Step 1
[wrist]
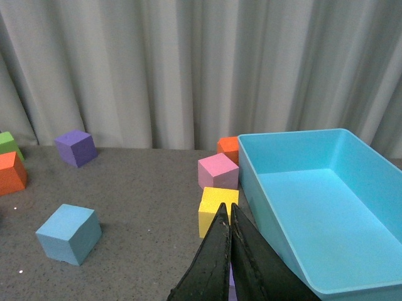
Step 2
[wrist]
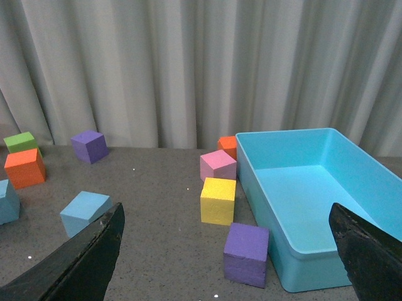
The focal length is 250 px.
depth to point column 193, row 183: 569 mm
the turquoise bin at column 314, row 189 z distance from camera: 545 mm
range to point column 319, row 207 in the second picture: 495 mm
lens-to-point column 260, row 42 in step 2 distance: 619 mm
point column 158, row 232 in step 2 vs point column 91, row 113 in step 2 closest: Point column 158, row 232 in step 2
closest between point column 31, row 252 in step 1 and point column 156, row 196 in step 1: Point column 31, row 252 in step 1
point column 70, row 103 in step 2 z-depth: 646 mm
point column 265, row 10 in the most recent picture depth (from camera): 577 mm
